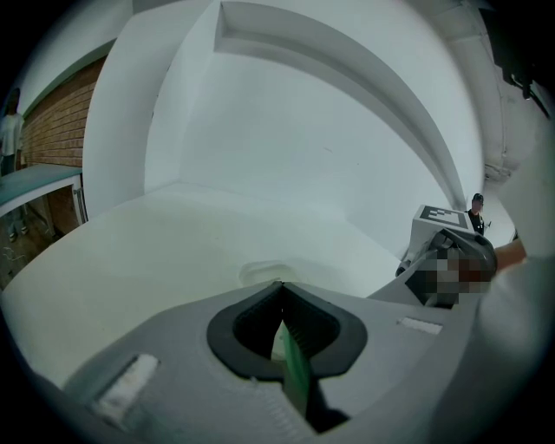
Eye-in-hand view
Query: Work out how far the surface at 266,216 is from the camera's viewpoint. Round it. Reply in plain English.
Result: The camera is separated from the surface at 266,216 by 38 cm.
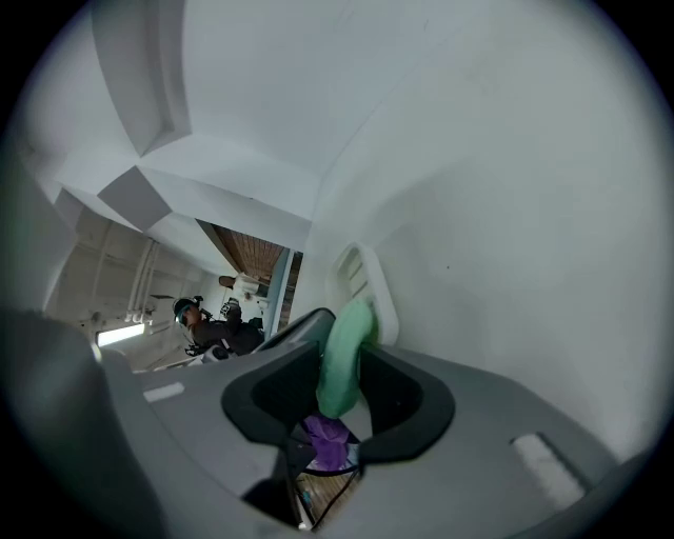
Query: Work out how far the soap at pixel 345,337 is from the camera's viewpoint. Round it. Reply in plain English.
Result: The camera is separated from the soap at pixel 345,337 by 10 cm.
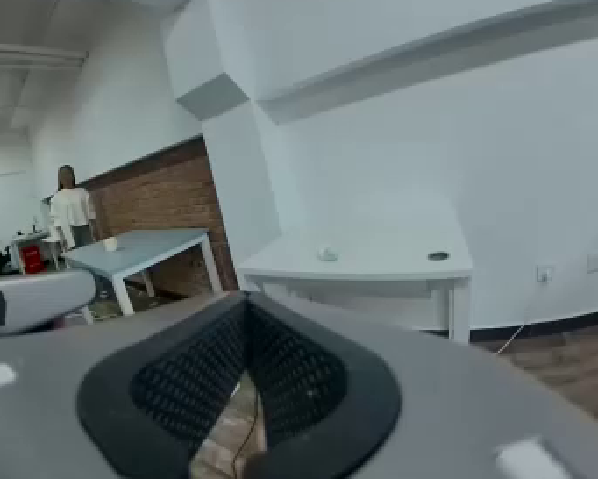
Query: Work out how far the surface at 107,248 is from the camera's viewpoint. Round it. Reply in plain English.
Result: The camera is separated from the surface at 107,248 by 165 cm.
